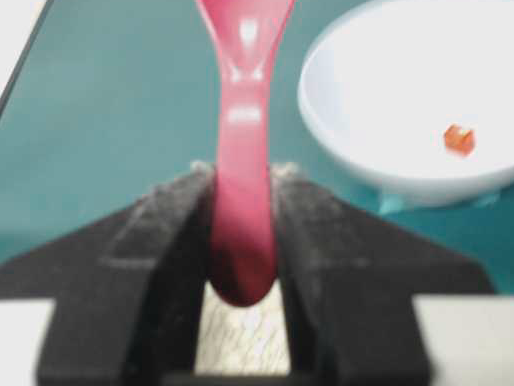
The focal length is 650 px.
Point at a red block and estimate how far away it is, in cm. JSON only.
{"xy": [459, 139], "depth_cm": 38.3}
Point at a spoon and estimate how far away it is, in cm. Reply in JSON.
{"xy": [245, 56], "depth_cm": 17.6}
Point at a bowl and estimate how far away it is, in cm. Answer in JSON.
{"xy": [384, 76], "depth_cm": 42.7}
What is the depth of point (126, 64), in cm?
55.2
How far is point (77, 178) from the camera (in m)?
0.455
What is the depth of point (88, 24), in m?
0.616
